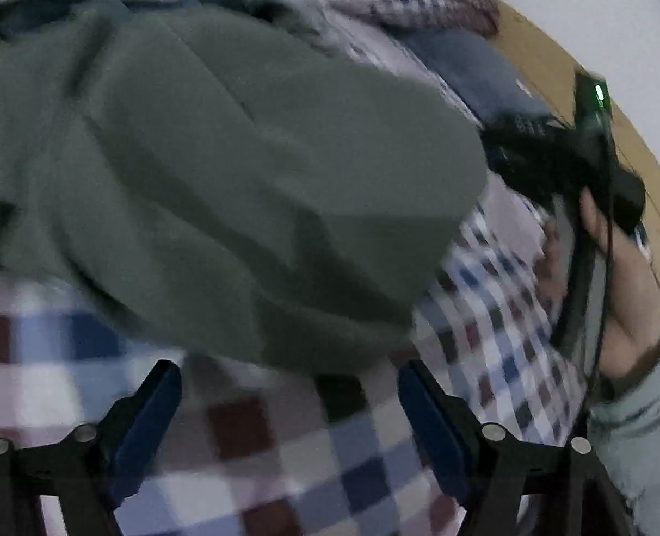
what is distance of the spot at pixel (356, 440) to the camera 14.3cm
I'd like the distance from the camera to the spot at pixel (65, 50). 9.4cm
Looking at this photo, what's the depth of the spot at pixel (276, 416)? 13.0cm
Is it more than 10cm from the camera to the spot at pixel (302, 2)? yes
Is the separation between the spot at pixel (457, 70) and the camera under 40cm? no
